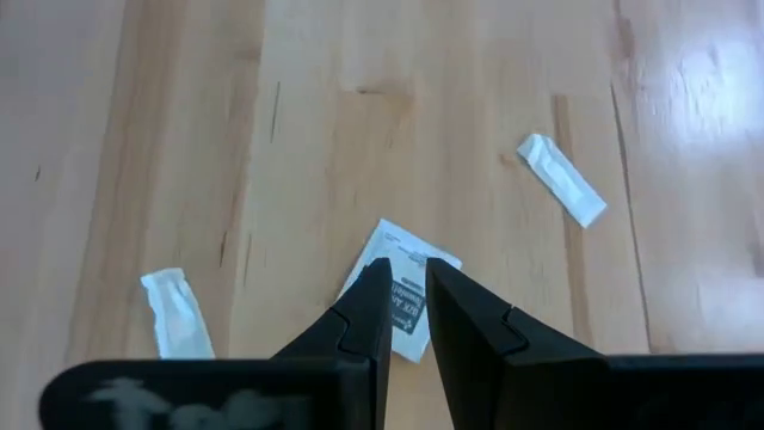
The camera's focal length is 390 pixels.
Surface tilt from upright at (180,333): 89 deg
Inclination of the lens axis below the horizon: 74 deg
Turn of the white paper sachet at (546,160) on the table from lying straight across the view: 51 deg
